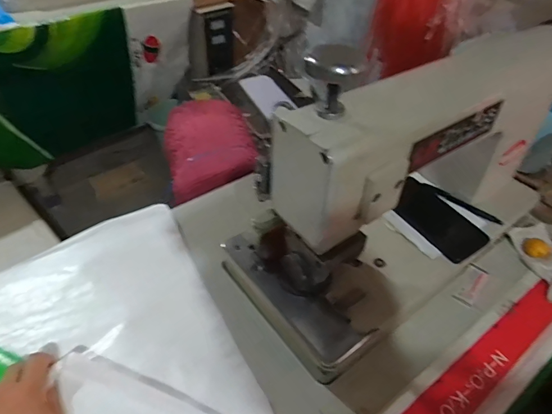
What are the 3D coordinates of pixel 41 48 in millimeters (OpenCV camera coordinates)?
(-814, -550, 1393)

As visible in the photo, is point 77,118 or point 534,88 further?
point 77,118

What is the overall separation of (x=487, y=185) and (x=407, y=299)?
26.0 centimetres

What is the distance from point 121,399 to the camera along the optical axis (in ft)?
1.324

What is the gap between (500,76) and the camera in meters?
0.683

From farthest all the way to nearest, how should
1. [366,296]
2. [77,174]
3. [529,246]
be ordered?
[77,174] → [529,246] → [366,296]

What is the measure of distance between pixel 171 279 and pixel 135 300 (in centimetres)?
6.0

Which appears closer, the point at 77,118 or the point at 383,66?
the point at 383,66

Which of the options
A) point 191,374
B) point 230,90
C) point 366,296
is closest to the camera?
point 191,374

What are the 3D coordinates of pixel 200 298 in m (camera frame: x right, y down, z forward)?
(-0.105, 0.129, 0.546)

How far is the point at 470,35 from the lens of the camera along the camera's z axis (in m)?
1.178

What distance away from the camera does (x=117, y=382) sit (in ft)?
1.359

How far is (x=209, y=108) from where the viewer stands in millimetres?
1281

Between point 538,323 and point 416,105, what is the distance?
0.354 m

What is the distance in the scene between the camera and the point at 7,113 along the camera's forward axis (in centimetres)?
147.6

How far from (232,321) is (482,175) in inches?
17.69

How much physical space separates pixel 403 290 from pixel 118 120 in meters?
1.609

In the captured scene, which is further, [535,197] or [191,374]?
[535,197]

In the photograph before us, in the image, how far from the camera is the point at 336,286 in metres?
0.509

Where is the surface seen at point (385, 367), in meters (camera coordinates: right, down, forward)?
(0.140, 0.204, 0.483)

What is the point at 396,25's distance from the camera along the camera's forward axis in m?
1.138

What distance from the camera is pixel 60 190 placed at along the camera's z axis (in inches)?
70.37

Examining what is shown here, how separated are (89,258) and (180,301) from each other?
5.85 inches
